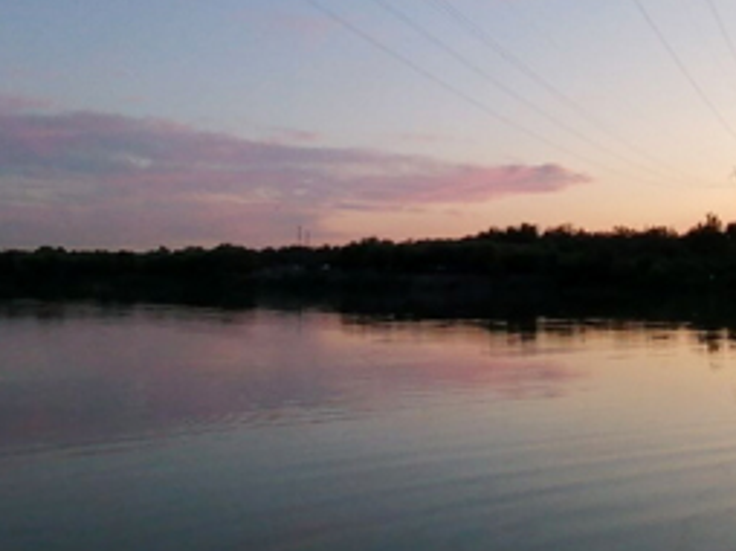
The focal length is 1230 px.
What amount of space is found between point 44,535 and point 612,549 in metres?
6.87

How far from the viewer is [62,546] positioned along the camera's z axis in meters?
14.9

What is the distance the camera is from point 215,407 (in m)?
27.9

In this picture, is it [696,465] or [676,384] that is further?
[676,384]

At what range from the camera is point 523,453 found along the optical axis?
67.0ft

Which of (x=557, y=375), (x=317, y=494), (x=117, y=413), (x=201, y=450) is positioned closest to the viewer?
(x=317, y=494)

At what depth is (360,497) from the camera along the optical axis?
1724 centimetres

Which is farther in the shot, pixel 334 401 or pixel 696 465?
pixel 334 401

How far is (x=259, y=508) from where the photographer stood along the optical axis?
16.7 metres

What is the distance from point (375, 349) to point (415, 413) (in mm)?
19726

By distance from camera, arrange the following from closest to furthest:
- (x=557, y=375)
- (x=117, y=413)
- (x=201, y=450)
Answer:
(x=201, y=450)
(x=117, y=413)
(x=557, y=375)

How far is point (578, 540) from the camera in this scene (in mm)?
14334

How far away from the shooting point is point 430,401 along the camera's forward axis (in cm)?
2816

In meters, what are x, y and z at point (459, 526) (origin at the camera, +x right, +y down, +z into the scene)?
(1.15, 3.10, 15.27)

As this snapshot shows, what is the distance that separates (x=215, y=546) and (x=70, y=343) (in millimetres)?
35482

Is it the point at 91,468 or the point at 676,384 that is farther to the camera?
the point at 676,384

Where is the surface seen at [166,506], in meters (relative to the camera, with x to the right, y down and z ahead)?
(-2.69, 3.11, 17.09)

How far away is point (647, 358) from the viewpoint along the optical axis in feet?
131

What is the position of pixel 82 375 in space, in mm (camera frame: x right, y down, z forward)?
(-7955, 2810, 35722)

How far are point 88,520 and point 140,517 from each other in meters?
0.64

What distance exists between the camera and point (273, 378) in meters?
34.6

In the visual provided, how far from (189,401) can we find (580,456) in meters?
11.9

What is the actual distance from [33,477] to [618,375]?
19.1 metres
